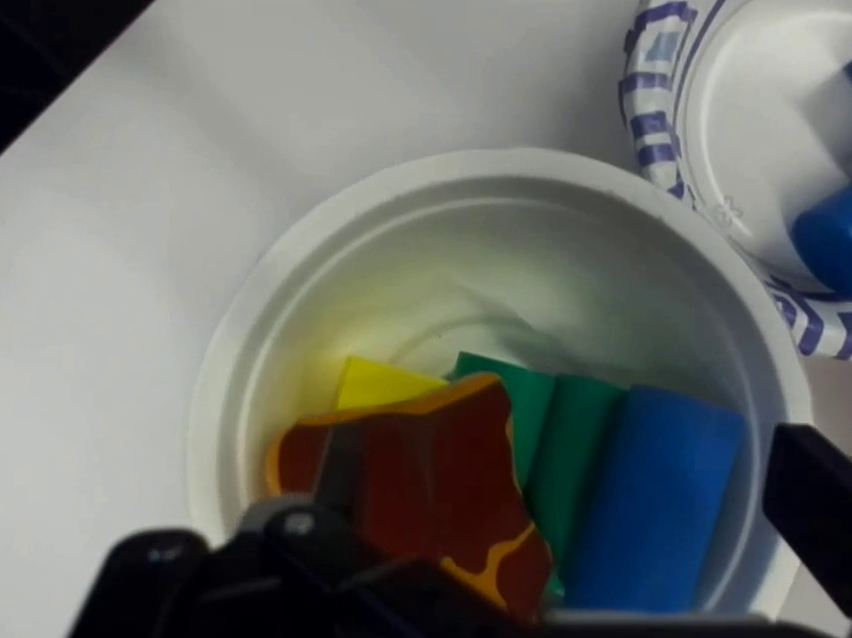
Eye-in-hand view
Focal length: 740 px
Side to side, the width of the green block seen at (588, 398) is about 1.8cm.
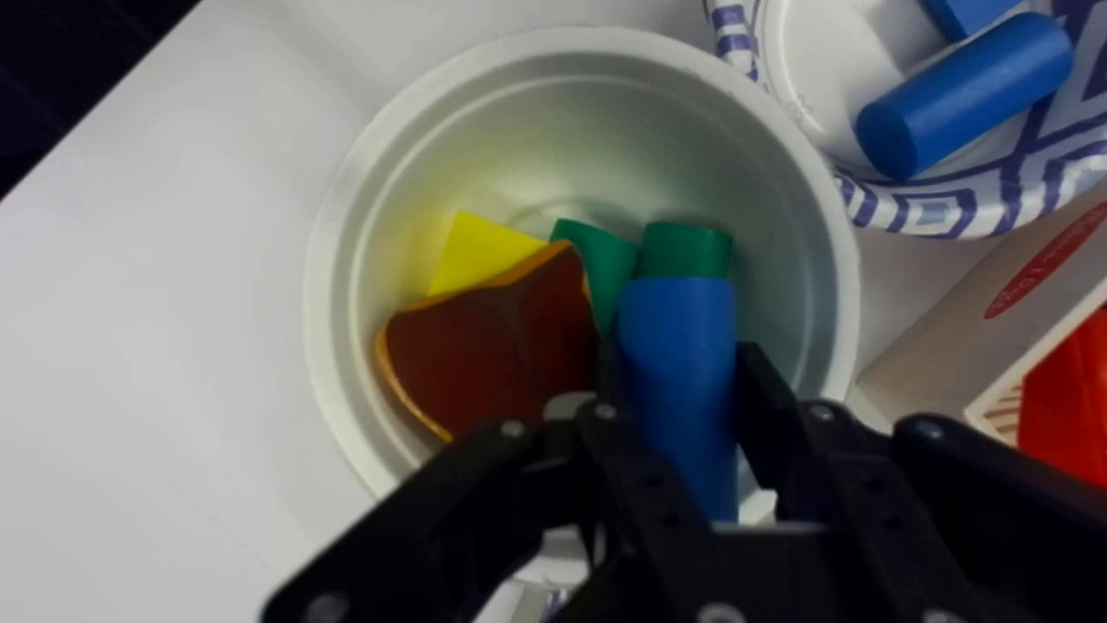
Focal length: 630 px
Side to side, the width of the blue block seen at (986, 83) is about 2.9cm.
